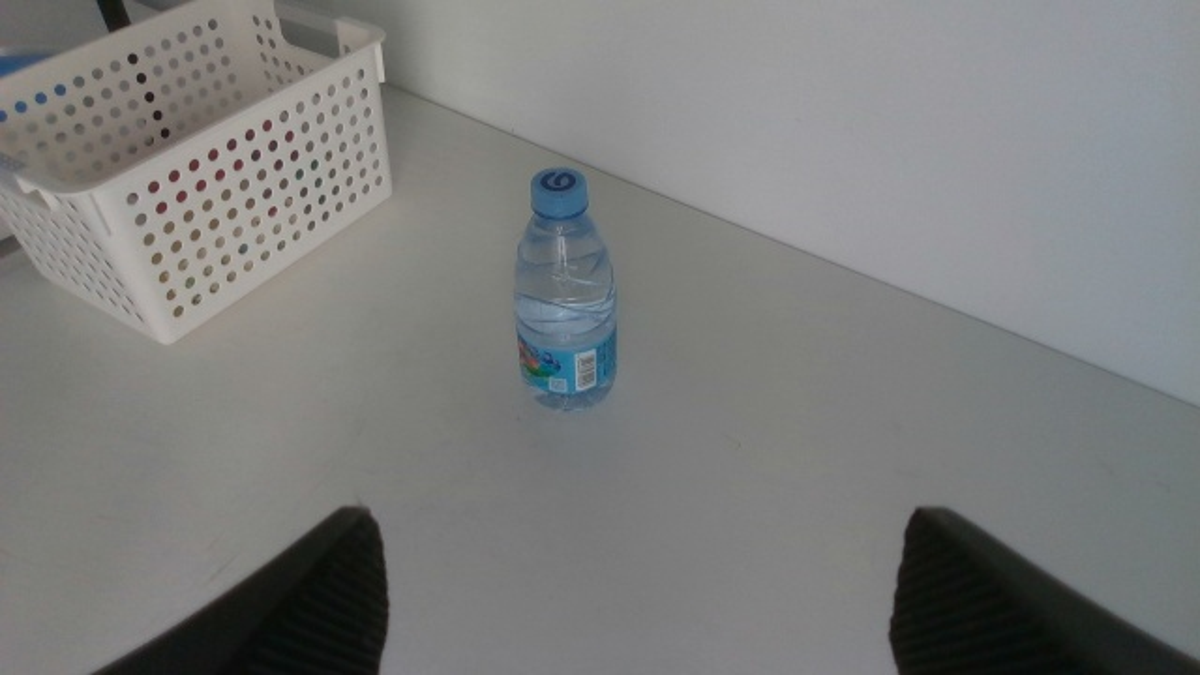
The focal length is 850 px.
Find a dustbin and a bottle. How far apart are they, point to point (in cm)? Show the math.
Dustbin: pixel (207, 152), depth ≈ 55.5 cm
Bottle: pixel (569, 299), depth ≈ 48.1 cm
Gap across the image ≈ 25.7 cm
Depth gap = 55.5 - 48.1 = 7.4 cm
Distance = sqrt(gap across the image^2 + depth gap^2) = sqrt(25.7^2 + 7.4^2) = 26.7 cm
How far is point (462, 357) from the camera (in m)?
0.610
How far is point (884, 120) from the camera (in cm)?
58.2
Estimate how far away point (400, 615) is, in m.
0.466
